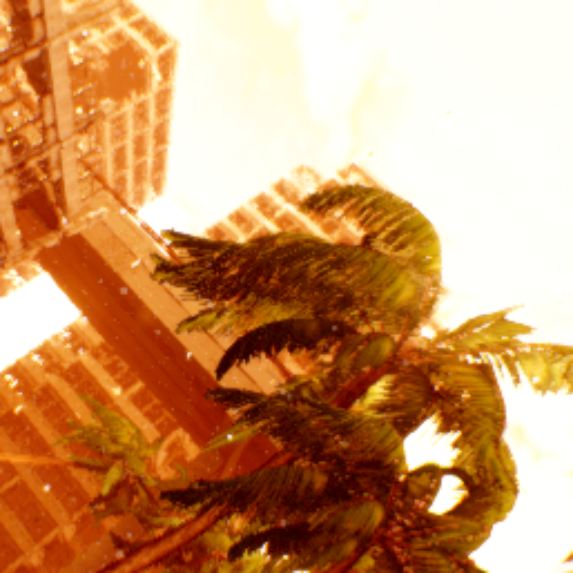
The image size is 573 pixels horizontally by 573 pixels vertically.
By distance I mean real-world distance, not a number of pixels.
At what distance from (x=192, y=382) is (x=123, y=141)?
4216 cm

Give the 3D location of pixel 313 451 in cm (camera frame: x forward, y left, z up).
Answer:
(1047, -30, -241)

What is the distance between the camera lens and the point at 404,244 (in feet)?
37.3

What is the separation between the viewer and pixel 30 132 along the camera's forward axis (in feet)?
144

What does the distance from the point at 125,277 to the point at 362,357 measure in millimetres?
31638

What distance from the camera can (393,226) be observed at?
1194 cm

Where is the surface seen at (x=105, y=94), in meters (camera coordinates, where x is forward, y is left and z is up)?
(74.97, 19.78, 20.43)

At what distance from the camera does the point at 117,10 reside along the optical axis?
24341 mm

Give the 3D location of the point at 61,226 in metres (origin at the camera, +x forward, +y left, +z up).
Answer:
(32.49, 10.78, 2.82)

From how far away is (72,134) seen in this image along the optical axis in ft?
89.8

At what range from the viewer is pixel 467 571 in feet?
34.2

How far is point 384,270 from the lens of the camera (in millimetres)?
10928

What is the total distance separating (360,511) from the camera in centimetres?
869

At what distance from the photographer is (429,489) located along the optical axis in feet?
32.0
